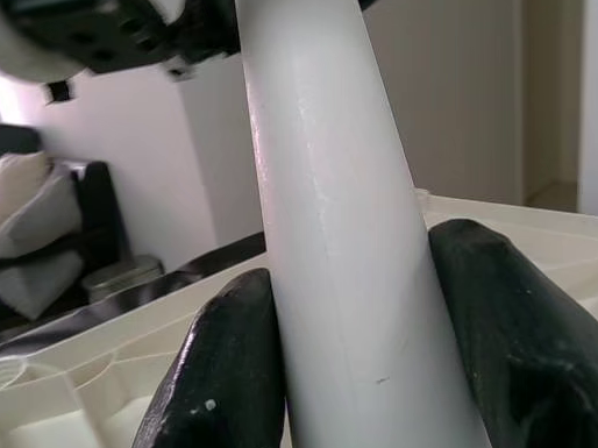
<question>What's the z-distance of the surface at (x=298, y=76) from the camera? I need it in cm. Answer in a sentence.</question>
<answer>Looking through the camera, the surface at (x=298, y=76) is about 9.7 cm away.</answer>
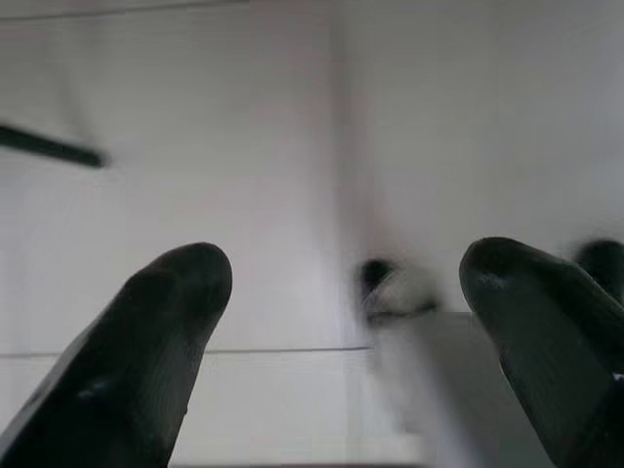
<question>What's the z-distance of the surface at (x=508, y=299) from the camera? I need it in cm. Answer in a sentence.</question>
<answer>Looking through the camera, the surface at (x=508, y=299) is about 8.1 cm away.</answer>
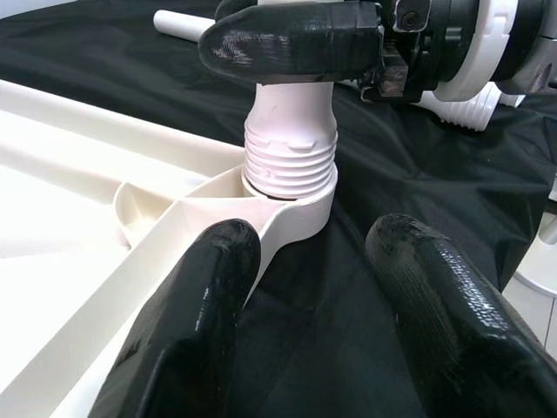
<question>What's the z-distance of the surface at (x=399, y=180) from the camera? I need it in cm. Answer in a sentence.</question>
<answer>Looking through the camera, the surface at (x=399, y=180) is about 23.9 cm away.</answer>
